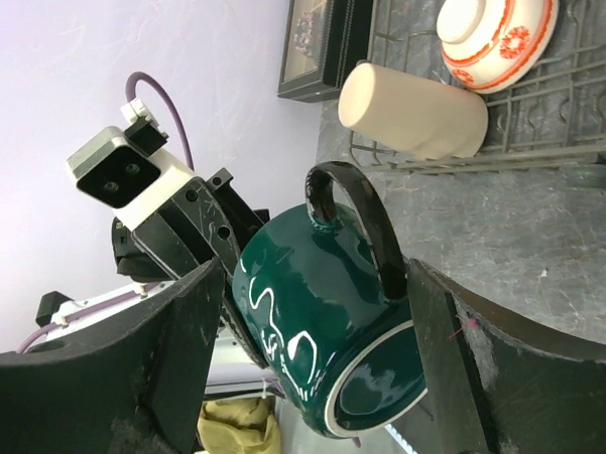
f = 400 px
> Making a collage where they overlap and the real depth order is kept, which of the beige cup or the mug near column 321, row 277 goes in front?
the mug
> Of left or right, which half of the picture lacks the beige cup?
left
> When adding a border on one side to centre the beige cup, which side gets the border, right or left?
right
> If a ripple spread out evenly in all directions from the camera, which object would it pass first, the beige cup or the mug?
the mug
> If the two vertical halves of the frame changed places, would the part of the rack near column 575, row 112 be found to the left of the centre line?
yes
